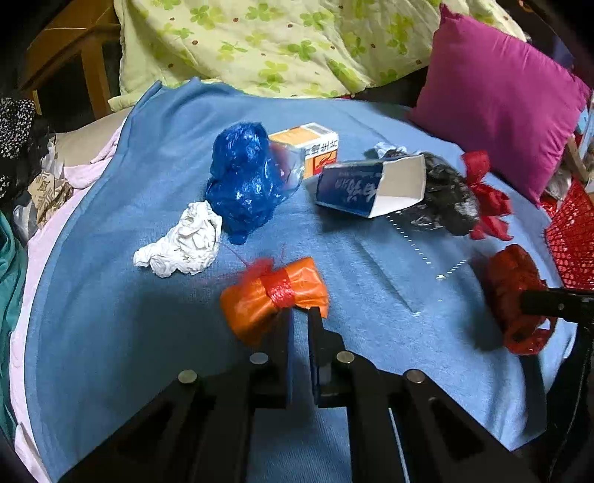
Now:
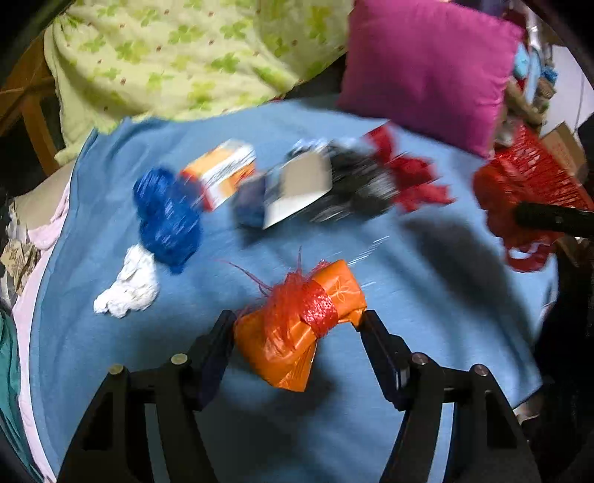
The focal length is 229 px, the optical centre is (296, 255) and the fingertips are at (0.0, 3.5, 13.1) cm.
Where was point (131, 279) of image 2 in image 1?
[191, 237]
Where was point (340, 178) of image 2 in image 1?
[437, 190]
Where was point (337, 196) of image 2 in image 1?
[429, 207]
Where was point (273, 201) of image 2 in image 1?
[374, 193]
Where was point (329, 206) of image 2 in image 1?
[422, 214]
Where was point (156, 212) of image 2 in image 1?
[239, 171]
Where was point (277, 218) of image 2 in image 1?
[374, 211]
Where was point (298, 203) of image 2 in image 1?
[396, 203]
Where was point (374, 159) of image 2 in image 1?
[463, 180]
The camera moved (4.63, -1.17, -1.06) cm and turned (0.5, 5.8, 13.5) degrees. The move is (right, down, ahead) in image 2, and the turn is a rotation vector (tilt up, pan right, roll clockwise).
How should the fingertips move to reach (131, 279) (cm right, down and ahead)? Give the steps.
In image 1: (191, 237)
Lens distortion: too large to triangulate
Depth by eye ≈ 16.1 cm
Right of the camera ≈ -14.5 cm
Down from the camera ≈ 2.1 cm
From the fingertips = (right, down, depth) - fingertips = (-14.5, 2.1, 16.1) - (0.0, 3.5, 13.1) = (-14.5, -1.4, 3.0) cm
Would the fingertips close on that exact spot? no
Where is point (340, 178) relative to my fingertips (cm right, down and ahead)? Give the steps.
In image 1: (437, 190)
Lens distortion: too large to triangulate
Depth by eye ≈ 17.7 cm
Right of the camera ≈ 3.6 cm
Down from the camera ≈ -6.3 cm
From the fingertips = (right, down, depth) - fingertips = (3.6, -6.3, 17.7) - (0.0, 3.5, 13.1) = (3.6, -9.8, 4.6) cm
Would the fingertips close on that exact spot? no
